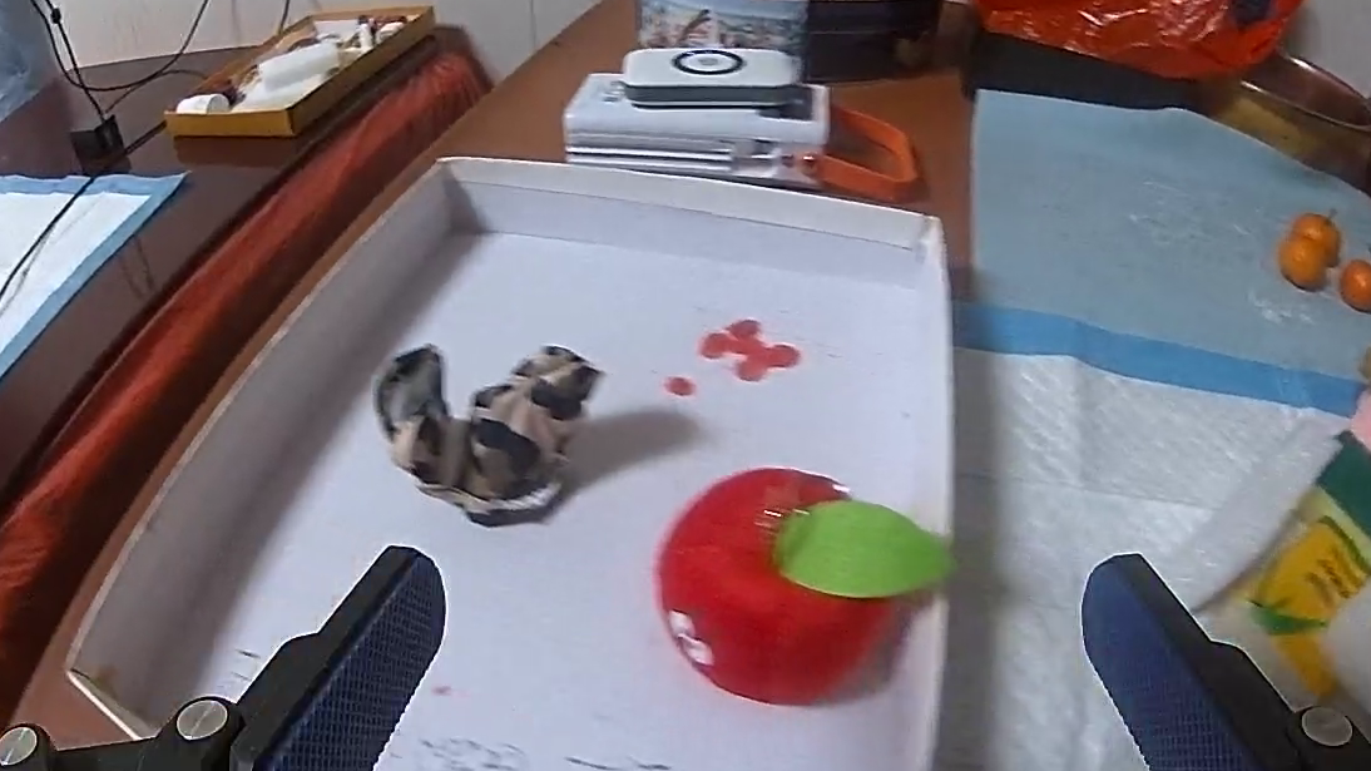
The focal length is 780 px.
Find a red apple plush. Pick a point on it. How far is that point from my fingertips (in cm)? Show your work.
Where the fingertips would meet: at (761, 554), depth ≈ 13.1 cm
Red apple plush: at (768, 638), depth ≈ 19.0 cm
Forward = object depth - fingertip depth = 19.0 - 13.1 = 5.9 cm
Right of the fingertips ≈ 0.2 cm
Down from the fingertips ≈ 3.9 cm
Straight-line distance = sqrt(forward^2 + right^2 + down^2) = sqrt(5.9^2 + 0.2^2 + 3.9^2) = 7.1 cm
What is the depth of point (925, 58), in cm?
57.6
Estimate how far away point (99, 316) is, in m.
0.420
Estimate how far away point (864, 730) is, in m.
0.208
